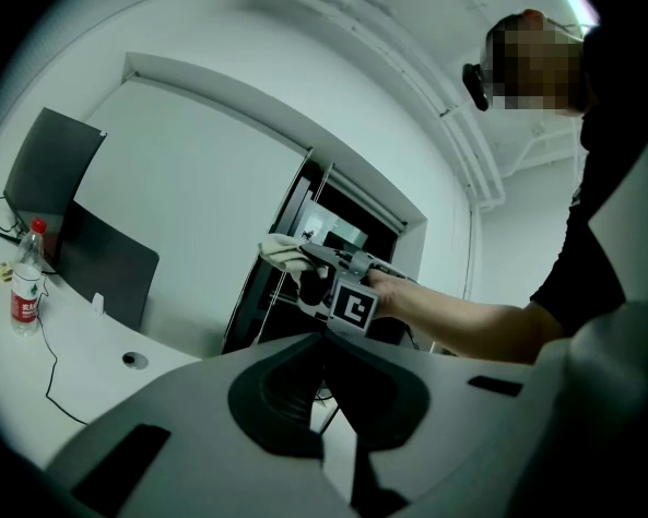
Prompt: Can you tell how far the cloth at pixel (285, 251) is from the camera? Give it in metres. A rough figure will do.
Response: 0.30

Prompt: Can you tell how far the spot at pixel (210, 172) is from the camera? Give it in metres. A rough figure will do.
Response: 0.55

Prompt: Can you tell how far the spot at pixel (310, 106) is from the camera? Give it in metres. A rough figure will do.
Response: 0.61

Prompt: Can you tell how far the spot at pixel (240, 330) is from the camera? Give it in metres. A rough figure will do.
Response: 0.67

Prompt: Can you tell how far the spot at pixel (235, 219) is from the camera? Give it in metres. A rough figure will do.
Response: 0.61

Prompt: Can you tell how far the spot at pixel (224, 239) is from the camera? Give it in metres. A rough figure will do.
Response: 0.59

